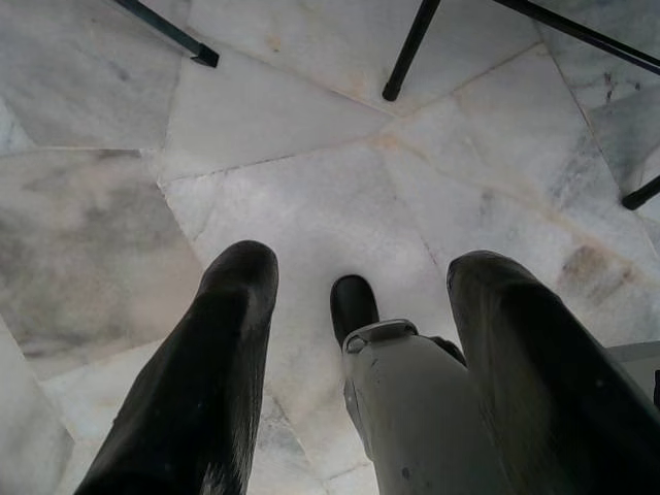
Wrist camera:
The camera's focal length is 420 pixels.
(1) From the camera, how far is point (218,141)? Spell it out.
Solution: sixty-four centimetres
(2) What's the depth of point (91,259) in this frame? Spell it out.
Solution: sixty-four centimetres
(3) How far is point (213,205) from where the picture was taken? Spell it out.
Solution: sixty-four centimetres
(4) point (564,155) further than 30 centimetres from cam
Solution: yep
